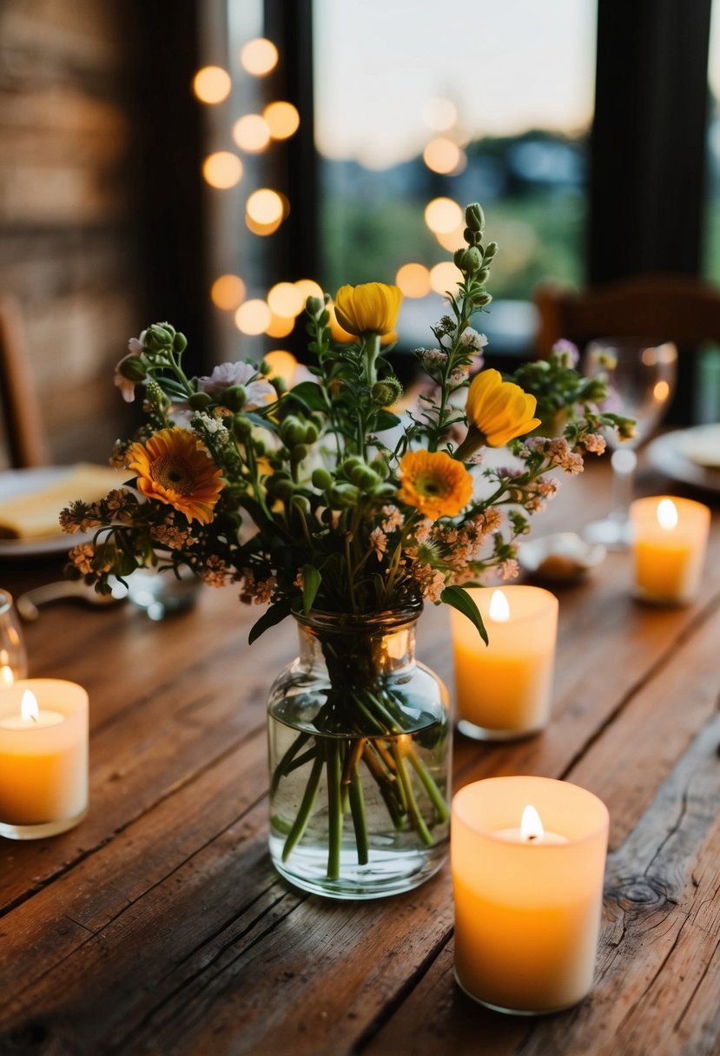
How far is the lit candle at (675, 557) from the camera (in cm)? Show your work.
Edge pixels: (670, 496), (670, 605)
Real span ≈ 12.6 cm
Apparent span = 605 - 496 = 109 px
Focal length ≈ 1120 px
Depth = focal length × real span / apparent span = 1120 × 12.6 / 109 = 129.5 cm
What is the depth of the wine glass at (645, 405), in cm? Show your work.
Edge pixels: (628, 340), (627, 546)
Real span ≈ 26.0 cm
Apparent span = √((628 - 627)² + (546 - 340)²) = 206 px
Depth = focal length × real span / apparent span = 1120 × 26.0 / 206 = 141.4 cm
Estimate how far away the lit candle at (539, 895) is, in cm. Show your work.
Edge pixels: (529, 776), (529, 1015)
Real span ≈ 13.7 cm
Apparent span = 1015 - 776 = 239 px
Depth = focal length × real span / apparent span = 1120 × 13.7 / 239 = 64.2 cm
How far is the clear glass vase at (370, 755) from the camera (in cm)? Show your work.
Edge pixels: (358, 620), (361, 900)
Real span ≈ 19.1 cm
Apparent span = √((361 - 358)² + (900 - 620)²) = 280 px
Depth = focal length × real span / apparent span = 1120 × 19.1 / 280 = 76.4 cm
